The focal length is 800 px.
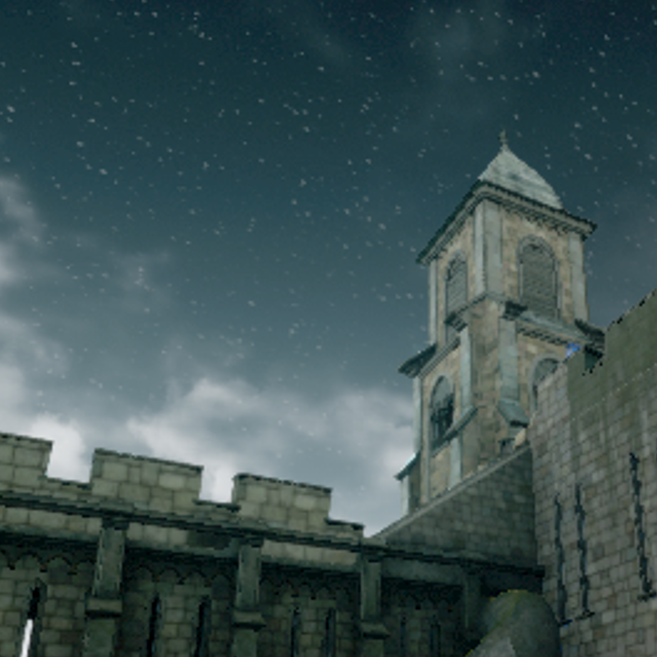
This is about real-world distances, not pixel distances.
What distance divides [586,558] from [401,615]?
483cm

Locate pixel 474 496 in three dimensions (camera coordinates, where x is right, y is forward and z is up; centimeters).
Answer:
(392, 2086, -455)

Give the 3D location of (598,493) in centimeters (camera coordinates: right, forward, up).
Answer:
(672, 1877, -410)

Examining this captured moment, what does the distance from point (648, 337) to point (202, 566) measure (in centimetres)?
1167

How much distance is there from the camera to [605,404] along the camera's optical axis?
64.0 ft

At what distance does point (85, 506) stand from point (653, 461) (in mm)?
12334

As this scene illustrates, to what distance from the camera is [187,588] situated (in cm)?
1725

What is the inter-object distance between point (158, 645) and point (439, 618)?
6654 mm

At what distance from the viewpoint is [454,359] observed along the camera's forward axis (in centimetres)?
3046

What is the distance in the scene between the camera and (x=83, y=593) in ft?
54.3

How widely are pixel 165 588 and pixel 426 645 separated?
6246 mm

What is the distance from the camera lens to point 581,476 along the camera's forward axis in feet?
64.5

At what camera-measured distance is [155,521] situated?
1748 centimetres

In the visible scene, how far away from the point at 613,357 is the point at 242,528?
10.1 meters

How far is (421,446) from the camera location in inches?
1233

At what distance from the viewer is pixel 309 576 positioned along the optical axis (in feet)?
59.7

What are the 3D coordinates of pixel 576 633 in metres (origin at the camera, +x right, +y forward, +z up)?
(6.04, 17.97, -7.48)

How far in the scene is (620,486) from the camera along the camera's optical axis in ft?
59.1
